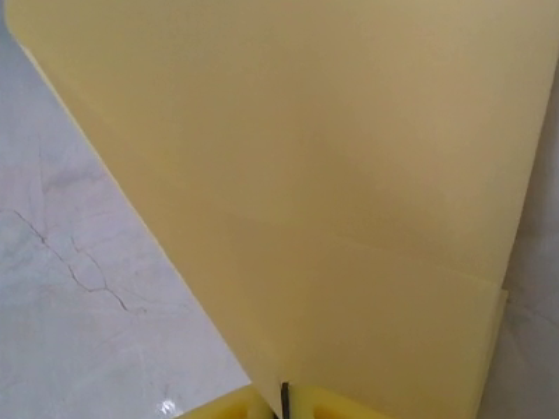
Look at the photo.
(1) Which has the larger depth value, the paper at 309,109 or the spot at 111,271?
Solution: The spot at 111,271
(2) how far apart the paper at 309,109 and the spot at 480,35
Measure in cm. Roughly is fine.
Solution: 3 cm
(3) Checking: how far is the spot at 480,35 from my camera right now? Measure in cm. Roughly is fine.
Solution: 9 cm
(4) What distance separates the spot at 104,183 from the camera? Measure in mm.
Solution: 167 mm
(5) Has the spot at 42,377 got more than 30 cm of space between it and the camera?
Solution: No
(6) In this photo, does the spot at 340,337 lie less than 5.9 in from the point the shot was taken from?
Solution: Yes
